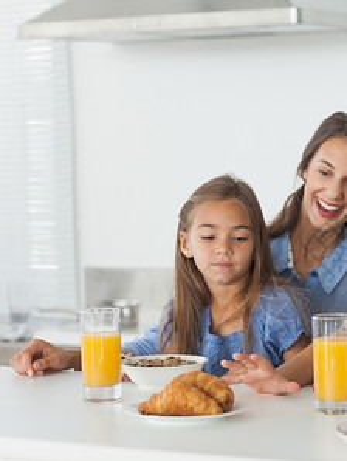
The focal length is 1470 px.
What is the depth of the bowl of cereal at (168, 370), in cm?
255.2
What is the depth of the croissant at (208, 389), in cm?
231.4
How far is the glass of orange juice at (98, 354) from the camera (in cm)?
245.3
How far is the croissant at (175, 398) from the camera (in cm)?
226.8
